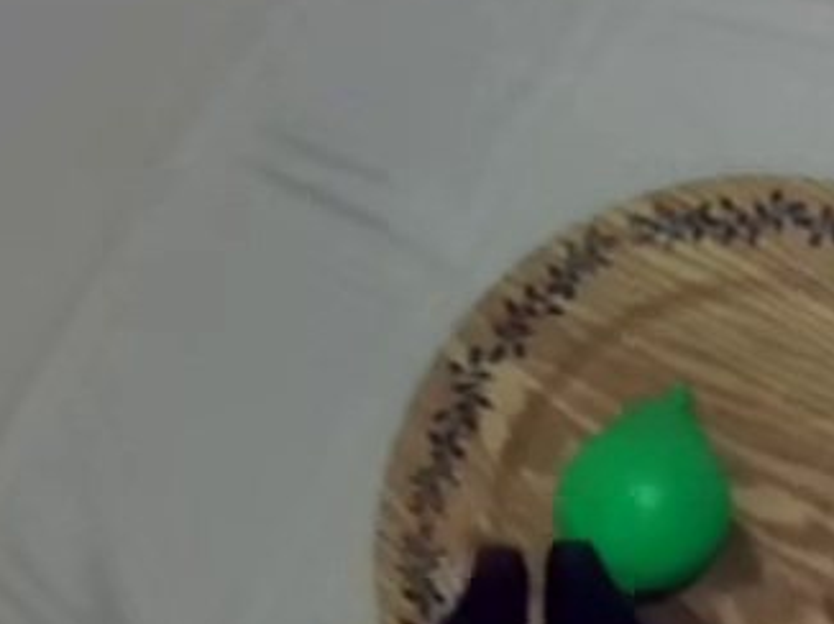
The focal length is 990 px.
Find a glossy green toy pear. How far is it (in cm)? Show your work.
Position in the image: (645, 497)
Edge pixels: (607, 427), (677, 586)
Size in pixels = sqrt((677 - 607)^2 + (586 - 427)^2) = 174 px
Actual size: about 7.2 cm
Depth = focal length * actual size / size in pixels = 990 * 7.2 / 174 = 41.0 cm
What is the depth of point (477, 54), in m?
0.559
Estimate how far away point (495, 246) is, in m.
0.510
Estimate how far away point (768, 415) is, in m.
0.429
